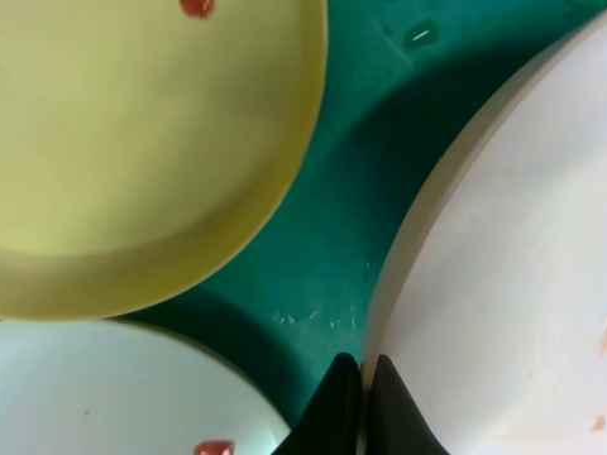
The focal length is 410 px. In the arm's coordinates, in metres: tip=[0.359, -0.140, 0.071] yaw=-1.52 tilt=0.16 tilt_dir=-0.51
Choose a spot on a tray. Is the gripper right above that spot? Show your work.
Tray: at (334, 253)
Going straight down, the gripper lands at: (344, 254)
Gap right in the picture ≈ -0.004 m
Gap up in the picture ≈ 0.001 m
Picture right, in the arm's axes = (cos(yaw), sin(yaw)) = (cos(-1.52), sin(-1.52)) = (0.051, -0.999)
Picture up, in the arm's axes = (-sin(yaw), cos(yaw)) = (0.999, 0.051)
Move = gap right * picture right + gap up * picture up = -0.004 * (0.051, -0.999) + 0.001 * (0.999, 0.051) = (0.001, 0.004) m
New position = tip + move = (0.359, -0.140) + (0.001, 0.004) = (0.360, -0.136) m
Length of the move = sqrt(0.001^2 + 0.004^2) = 0.004 m
Lined up (within 0.02 m)? 0.004 < 0.02, so yes
